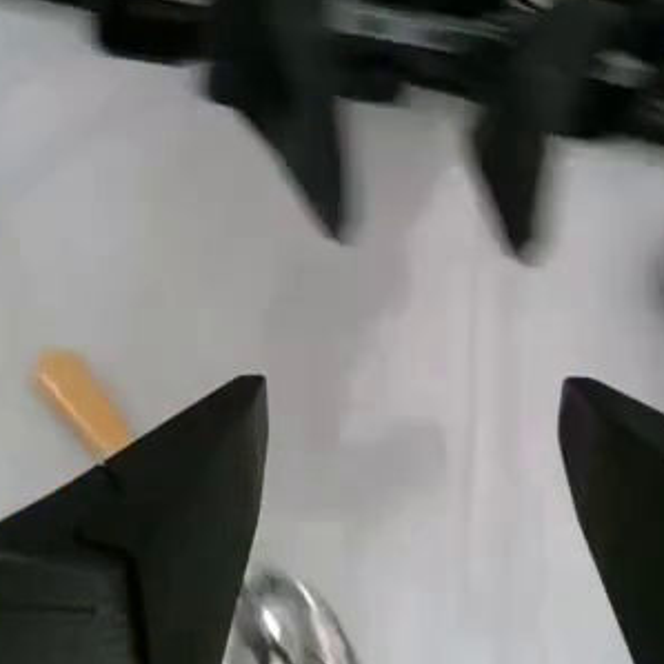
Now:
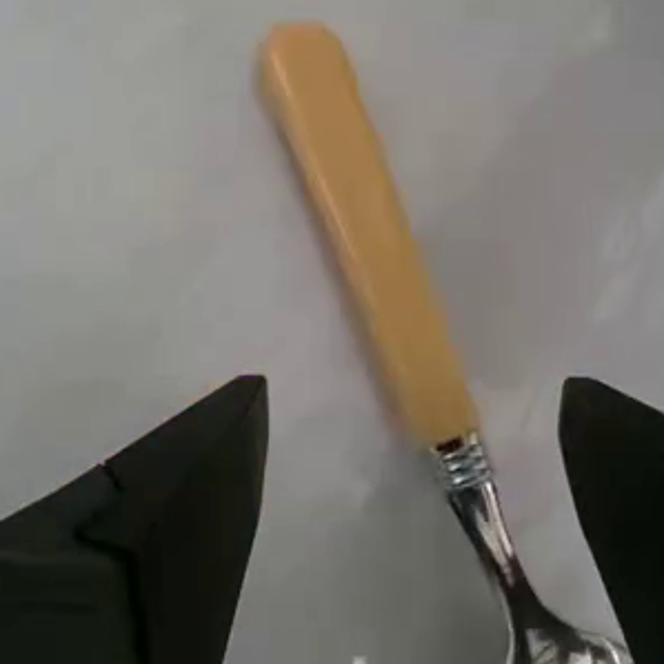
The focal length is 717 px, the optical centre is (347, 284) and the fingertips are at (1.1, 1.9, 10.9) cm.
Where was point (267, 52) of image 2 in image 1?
[37, 369]
